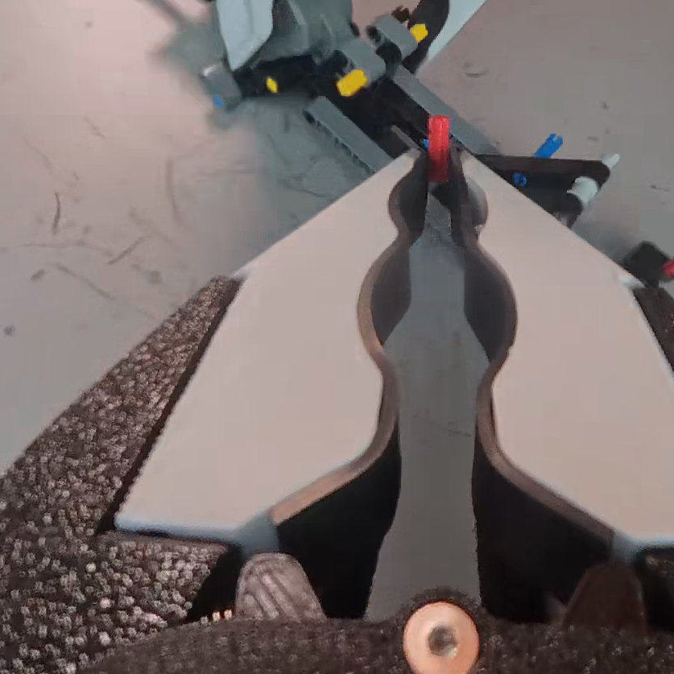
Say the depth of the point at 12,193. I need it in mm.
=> 207 millimetres
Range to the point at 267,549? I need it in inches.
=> 2.8 inches
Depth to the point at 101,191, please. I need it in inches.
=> 8.3 inches
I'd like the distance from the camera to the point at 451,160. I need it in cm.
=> 13.0 centimetres
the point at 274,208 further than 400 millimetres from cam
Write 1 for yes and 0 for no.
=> 0
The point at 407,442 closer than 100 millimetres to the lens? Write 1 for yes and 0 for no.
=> 0
